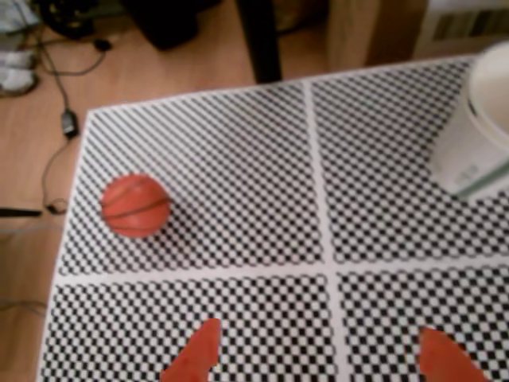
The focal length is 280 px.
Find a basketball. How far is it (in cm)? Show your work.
Location: (136, 205)
Edge pixels: (114, 179), (154, 232)
Size in pixels = sqrt((154 - 114)^2 + (232 - 179)^2) = 66 px
Physical size ≈ 5.8 cm
Distance from the camera = focal length * physical size / size in pixels = 280 * 5.8 / 66 = 24.6 cm
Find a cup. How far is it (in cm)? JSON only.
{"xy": [481, 128], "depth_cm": 17.8}
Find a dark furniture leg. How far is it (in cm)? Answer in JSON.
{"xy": [258, 40], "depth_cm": 27.9}
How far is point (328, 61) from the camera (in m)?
0.853
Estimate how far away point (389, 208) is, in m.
0.254
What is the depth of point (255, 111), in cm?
30.7
